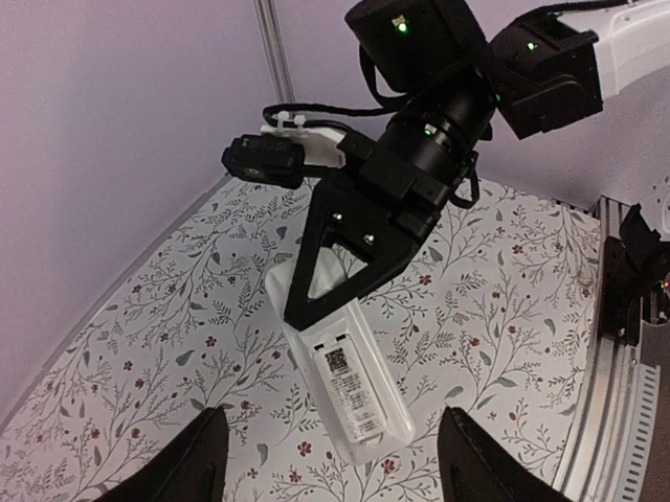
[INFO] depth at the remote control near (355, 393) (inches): 7.3
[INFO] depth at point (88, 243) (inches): 20.3
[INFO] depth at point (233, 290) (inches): 20.7
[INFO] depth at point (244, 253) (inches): 22.5
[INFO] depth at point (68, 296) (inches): 19.8
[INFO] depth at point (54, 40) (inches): 13.7
